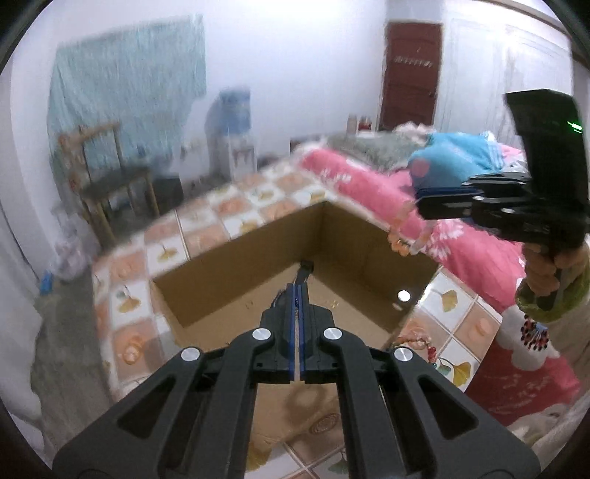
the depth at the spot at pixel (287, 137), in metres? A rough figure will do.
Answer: 2.07 metres
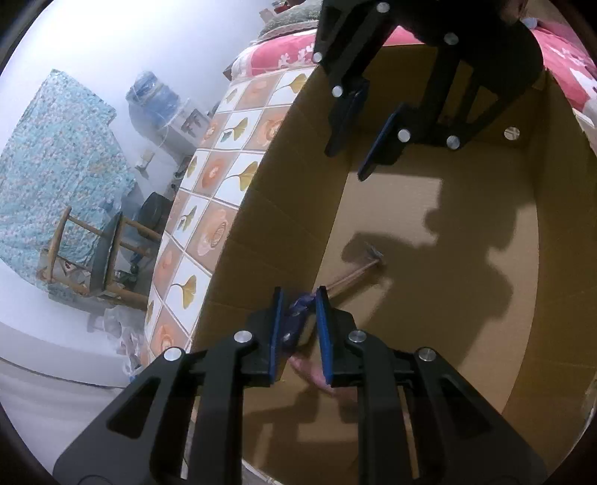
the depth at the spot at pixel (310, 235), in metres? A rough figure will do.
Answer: 0.19 metres
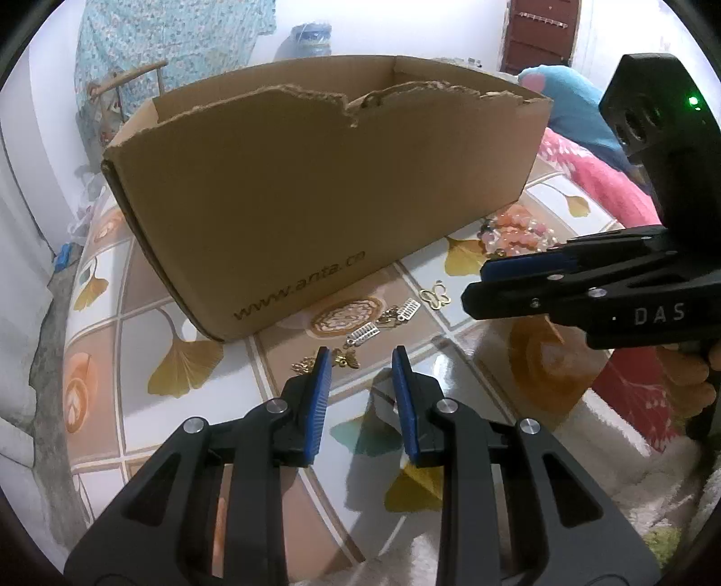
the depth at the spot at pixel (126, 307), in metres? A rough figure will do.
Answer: 0.14 metres
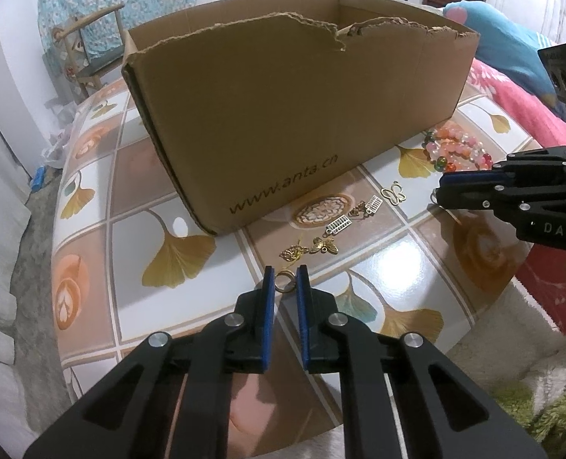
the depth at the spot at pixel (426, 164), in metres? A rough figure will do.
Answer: 0.17 metres
